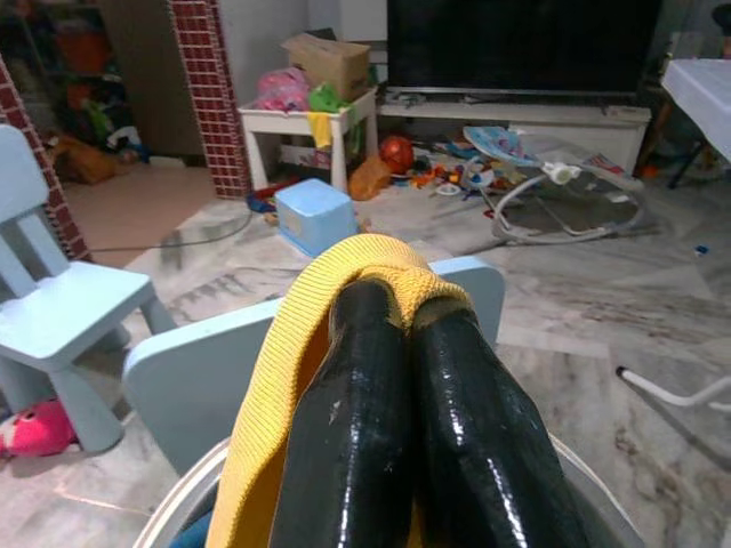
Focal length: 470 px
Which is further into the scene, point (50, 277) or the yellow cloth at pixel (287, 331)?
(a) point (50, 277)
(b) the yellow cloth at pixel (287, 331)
a
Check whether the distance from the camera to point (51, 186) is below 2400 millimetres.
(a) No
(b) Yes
b
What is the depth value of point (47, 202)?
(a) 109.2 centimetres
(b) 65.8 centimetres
a
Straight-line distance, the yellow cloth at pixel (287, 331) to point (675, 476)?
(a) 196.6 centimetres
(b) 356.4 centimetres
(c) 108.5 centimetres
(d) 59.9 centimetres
c
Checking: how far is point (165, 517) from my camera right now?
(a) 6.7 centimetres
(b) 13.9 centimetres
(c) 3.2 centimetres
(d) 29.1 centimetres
d
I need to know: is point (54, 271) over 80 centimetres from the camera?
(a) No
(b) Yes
b
